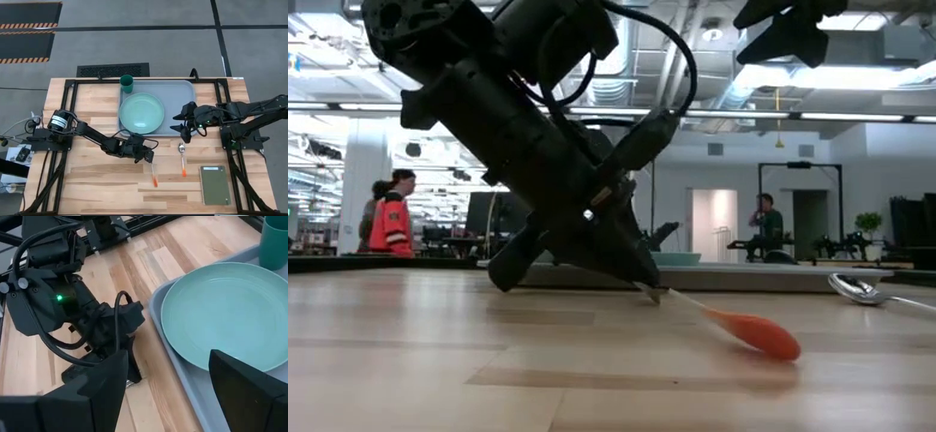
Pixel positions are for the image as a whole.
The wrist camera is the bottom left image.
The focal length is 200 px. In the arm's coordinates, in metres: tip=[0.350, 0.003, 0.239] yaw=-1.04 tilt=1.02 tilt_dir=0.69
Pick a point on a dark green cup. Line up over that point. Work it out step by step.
Dark green cup: pixel (284, 241)
Spot straight below the gripper: (197, 428)
Error right in the image ≈ 0.206 m
Error up in the image ≈ 0.293 m
Image right, in the arm's axes = (cos(yaw), sin(yaw)) = (cos(-1.04), sin(-1.04)) = (0.506, -0.862)
Image up, in the arm's axes = (-sin(yaw), cos(yaw)) = (0.862, 0.506)
Move = error right * image right + error up * image up = 0.206 * (0.506, -0.862) + 0.293 * (0.862, 0.506) = (0.357, -0.029) m
Target = tip + move = (0.350, 0.003) + (0.357, -0.029) = (0.707, -0.026) m
Distance to move = sqrt(0.357^2 + (-0.029)^2) = 0.358 m
Lined up before the move (within 0.02 m)? 0.358 >= 0.02, so no
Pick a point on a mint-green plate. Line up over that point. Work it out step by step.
Mint-green plate: pixel (233, 315)
Spot straight below the gripper: (197, 428)
Error right in the image ≈ 0.098 m
Error up in the image ≈ 0.200 m
Image right, in the arm's axes = (cos(yaw), sin(yaw)) = (cos(-1.04), sin(-1.04)) = (0.506, -0.862)
Image up, in the arm's axes = (-sin(yaw), cos(yaw)) = (0.862, 0.506)
Move = error right * image right + error up * image up = 0.098 * (0.506, -0.862) + 0.200 * (0.862, 0.506) = (0.222, 0.017) m
Target = tip + move = (0.350, 0.003) + (0.222, 0.017) = (0.572, 0.020) m
Distance to move = sqrt(0.222^2 + 0.017^2) = 0.223 m
Lined up before the move (within 0.02 m)? 0.223 >= 0.02, so no
